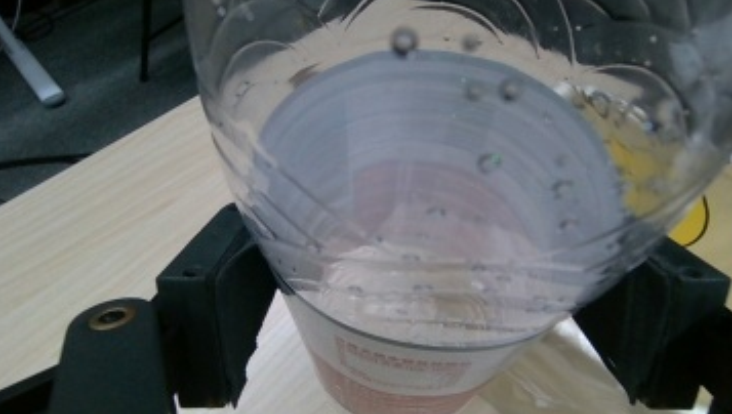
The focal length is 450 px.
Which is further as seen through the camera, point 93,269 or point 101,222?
point 101,222

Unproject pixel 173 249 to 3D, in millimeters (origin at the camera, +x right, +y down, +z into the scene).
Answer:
(-164, 36, 385)

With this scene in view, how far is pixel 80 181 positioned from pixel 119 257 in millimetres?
110

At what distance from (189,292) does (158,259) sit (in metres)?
0.34

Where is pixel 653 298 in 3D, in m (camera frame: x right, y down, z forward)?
(0.047, 0.015, 0.070)

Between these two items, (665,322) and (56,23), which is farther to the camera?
(56,23)

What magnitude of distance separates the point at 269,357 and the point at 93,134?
134.4 cm

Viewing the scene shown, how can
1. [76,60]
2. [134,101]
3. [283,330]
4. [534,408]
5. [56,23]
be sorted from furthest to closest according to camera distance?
[56,23] → [76,60] → [134,101] → [283,330] → [534,408]

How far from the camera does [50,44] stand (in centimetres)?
168.8

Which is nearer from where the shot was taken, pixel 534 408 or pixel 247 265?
pixel 247 265

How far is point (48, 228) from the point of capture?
15.85 inches

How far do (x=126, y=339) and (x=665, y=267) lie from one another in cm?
8.1

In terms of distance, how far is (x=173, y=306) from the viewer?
70 mm

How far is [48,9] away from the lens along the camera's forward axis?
1.80m

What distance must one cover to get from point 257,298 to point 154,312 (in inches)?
0.80

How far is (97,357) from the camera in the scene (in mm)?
58

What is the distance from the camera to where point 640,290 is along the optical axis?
0.240ft

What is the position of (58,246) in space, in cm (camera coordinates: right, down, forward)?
(-26.4, 3.4, 39.0)

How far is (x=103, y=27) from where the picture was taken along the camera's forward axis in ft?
5.75

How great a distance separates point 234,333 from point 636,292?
0.226 ft

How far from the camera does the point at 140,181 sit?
0.43 meters

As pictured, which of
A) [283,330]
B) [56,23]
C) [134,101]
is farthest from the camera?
[56,23]

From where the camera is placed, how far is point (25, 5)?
68.08 inches
